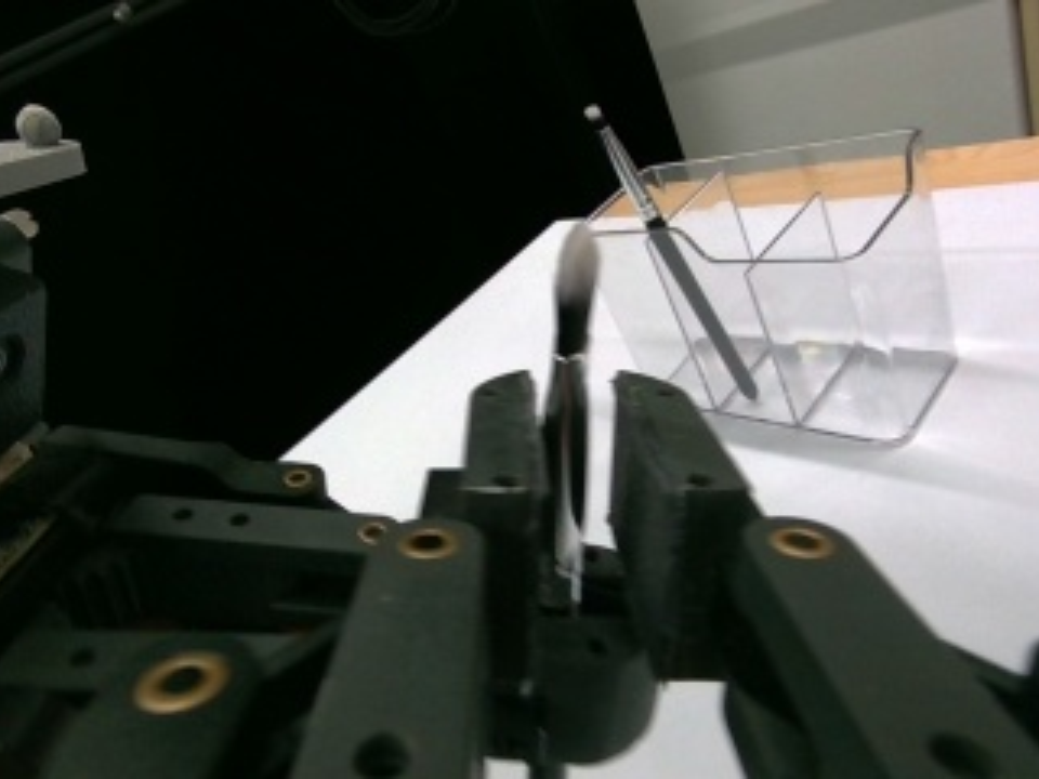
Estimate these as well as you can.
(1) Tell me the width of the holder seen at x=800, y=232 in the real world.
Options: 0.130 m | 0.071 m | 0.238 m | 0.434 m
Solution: 0.130 m
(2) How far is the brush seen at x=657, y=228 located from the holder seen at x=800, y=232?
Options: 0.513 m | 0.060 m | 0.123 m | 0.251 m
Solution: 0.060 m
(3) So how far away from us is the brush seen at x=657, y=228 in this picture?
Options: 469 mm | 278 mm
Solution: 278 mm
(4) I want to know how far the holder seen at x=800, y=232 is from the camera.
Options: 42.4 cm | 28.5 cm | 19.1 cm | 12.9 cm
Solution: 28.5 cm
